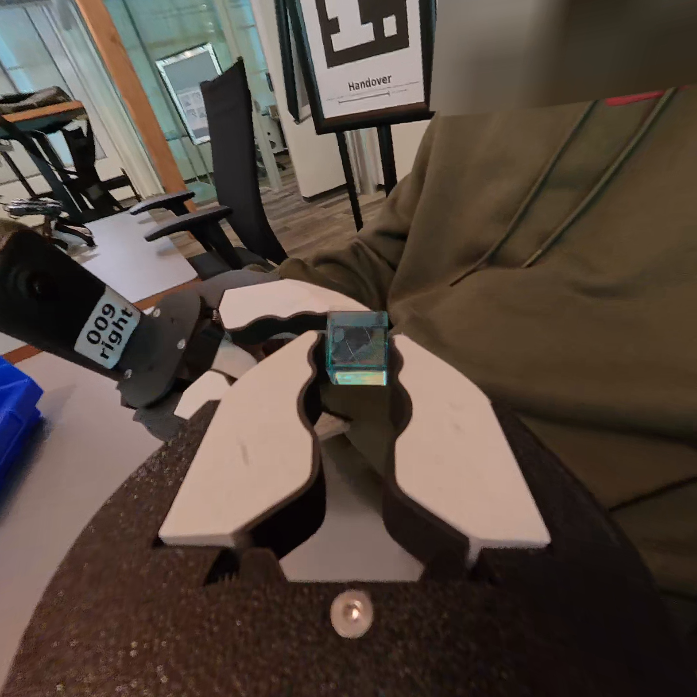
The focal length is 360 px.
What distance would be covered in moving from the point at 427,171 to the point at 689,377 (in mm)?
295

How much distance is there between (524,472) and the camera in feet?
0.236

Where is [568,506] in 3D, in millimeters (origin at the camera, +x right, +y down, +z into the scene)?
(42, 30, 65)

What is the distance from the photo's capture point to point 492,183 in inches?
13.14

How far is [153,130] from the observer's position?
3.373m

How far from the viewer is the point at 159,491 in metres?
0.069

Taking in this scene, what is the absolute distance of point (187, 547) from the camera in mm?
60

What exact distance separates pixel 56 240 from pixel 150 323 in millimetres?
1232

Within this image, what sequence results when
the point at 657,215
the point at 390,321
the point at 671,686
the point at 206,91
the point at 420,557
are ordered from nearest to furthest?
the point at 671,686
the point at 420,557
the point at 657,215
the point at 390,321
the point at 206,91

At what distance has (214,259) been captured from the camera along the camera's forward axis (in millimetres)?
1200

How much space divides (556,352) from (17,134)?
312.2cm

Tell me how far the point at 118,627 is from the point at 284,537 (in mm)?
28

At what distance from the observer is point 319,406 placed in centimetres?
10.8

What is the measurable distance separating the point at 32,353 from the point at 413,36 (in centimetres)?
81.0

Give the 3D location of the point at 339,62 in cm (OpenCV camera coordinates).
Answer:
(-1.3, -45.9, 61.1)

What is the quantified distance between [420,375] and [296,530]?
0.175 ft

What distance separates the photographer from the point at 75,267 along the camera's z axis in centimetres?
18.1

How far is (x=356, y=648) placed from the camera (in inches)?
1.71

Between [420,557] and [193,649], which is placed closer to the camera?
[193,649]

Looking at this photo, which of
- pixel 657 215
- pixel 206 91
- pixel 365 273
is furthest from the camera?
pixel 206 91

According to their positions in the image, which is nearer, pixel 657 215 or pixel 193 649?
pixel 193 649

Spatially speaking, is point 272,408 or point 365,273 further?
point 365,273

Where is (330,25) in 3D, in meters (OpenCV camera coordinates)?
(-0.027, -0.496, 0.587)
